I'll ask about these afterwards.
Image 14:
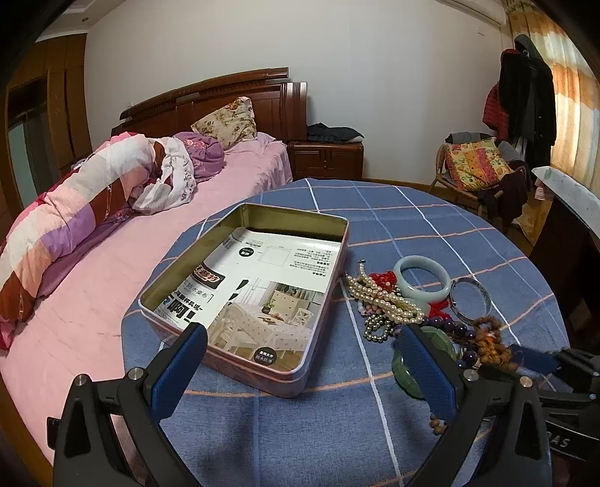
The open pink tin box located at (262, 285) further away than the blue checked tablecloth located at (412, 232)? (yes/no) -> no
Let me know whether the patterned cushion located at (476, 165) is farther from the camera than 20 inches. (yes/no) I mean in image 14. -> yes
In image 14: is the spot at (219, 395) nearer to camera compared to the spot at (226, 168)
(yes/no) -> yes
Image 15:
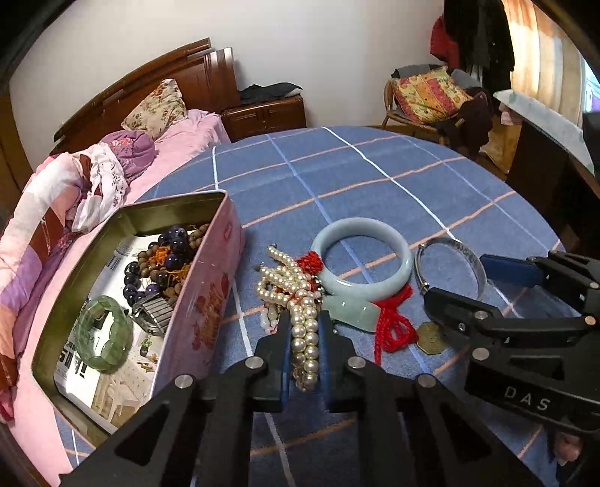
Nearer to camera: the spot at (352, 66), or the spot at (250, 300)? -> the spot at (250, 300)
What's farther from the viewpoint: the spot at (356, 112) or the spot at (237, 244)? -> the spot at (356, 112)
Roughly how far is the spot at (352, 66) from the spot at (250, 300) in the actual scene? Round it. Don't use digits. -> seventy-nine inches
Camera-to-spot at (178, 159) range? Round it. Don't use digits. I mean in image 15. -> thirty-two inches
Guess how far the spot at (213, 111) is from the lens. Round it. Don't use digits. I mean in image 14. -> fifty-seven inches
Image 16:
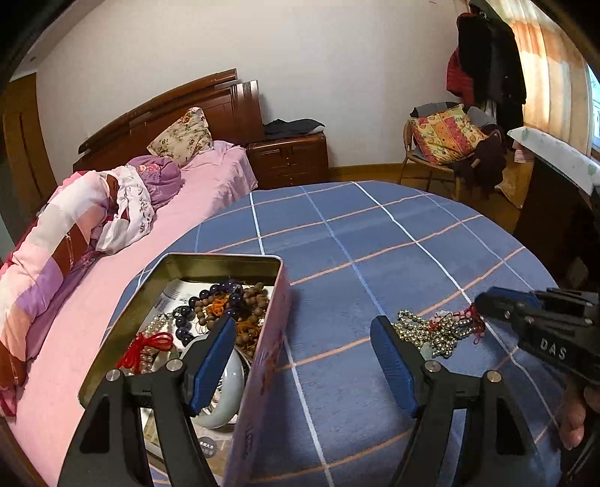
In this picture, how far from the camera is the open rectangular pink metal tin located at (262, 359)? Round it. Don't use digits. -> six inches
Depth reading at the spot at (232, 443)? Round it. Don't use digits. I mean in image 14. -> five inches
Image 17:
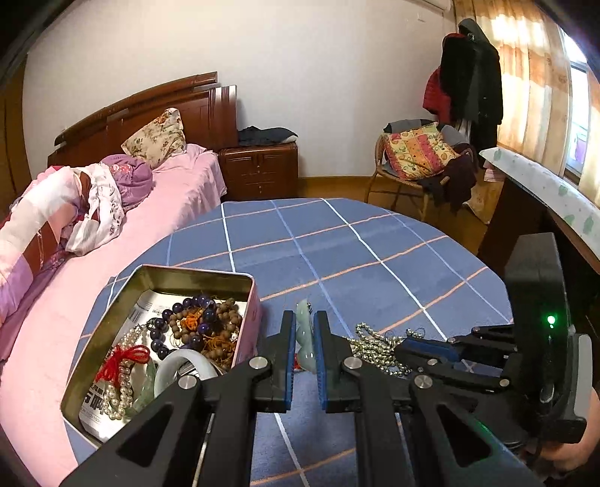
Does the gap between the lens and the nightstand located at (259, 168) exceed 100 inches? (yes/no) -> no
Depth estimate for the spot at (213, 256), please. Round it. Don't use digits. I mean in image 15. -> six inches
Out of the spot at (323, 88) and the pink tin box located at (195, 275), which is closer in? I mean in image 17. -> the pink tin box located at (195, 275)
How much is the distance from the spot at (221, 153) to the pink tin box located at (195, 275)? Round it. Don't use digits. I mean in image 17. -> fifty-seven inches
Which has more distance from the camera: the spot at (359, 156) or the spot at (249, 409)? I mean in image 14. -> the spot at (359, 156)
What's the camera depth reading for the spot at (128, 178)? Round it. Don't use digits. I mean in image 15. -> twenty-nine inches
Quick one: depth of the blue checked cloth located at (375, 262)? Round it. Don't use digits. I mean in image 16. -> ten inches
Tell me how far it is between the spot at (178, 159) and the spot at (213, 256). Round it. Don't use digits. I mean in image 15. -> thirty-six inches
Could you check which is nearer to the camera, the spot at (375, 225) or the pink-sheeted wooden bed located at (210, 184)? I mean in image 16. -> the spot at (375, 225)
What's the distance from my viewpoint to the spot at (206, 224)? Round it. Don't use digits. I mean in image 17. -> fourteen inches
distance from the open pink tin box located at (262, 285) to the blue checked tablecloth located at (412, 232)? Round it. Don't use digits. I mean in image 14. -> nine inches
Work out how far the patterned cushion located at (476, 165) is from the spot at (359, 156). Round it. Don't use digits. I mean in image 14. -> thirty-two inches
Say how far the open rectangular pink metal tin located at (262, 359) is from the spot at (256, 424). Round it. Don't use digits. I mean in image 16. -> two inches
